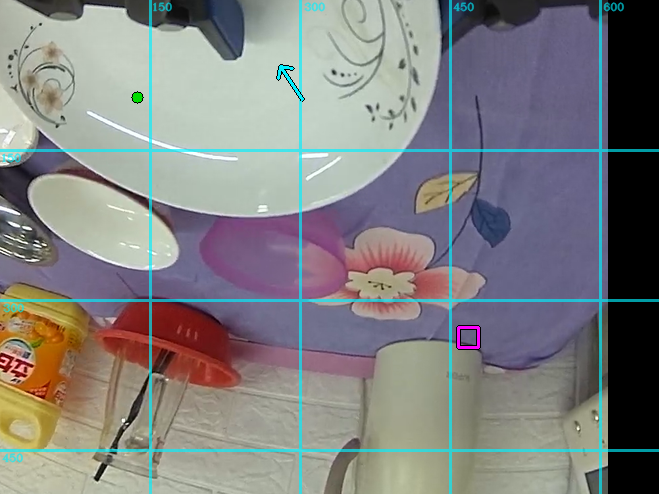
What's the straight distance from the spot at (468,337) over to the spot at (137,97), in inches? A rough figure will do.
17 inches.
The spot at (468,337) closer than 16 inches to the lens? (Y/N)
N.
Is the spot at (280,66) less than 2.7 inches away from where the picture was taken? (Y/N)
N.
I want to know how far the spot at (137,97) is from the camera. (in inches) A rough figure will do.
8 inches.
